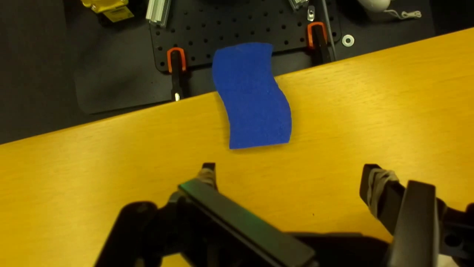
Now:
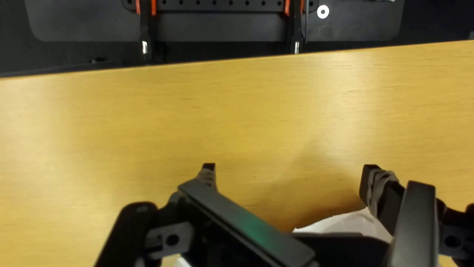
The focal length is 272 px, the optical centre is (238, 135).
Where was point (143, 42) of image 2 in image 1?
[176, 95]
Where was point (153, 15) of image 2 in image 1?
[183, 70]
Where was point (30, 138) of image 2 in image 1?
[63, 192]
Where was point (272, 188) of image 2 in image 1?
[336, 225]
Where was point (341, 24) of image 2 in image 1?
[370, 48]
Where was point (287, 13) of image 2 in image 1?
[312, 46]
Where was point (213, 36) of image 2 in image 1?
hidden
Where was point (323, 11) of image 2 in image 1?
[348, 39]
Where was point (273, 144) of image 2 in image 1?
[324, 167]
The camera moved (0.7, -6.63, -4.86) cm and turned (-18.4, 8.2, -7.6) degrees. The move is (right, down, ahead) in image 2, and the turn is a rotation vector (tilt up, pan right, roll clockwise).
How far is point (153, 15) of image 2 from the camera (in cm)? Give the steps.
Match in image 1: (183, 70)
Lens distortion: small
Corrected for the turn = (183, 70) rotated by (18.4, -8.2, 7.6) degrees = (146, -51)
Parallax in y = -51 - 15 = -66 px
Pixels from centre = -51 - 135 = -186 px
Depth = (focal length × move down - pixels from centre × move ahead) / parallax = (272 × (-6.63) - (-186) × (-4.86)) / (-66) = (-1803.36 - 903.96) / (-66) = -2707.32 / (-66) = 41.0 cm
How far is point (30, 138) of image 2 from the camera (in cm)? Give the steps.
Match in image 1: (63, 192)
Lens distortion: small
Corrected for the turn = (63, 192) rotated by (18.4, -8.2, 7.6) degrees = (1, 76)
Parallax in y = 76 - 138 = -62 px
Pixels from centre = 76 - 135 = -59 px
Depth = (focal length × move down - pixels from centre × move ahead) / parallax = (272 × (-6.63) - (-59) × (-4.86)) / (-62) = (-1803.36 - 286.74) / (-62) = -2090.1 / (-62) = 33.7 cm
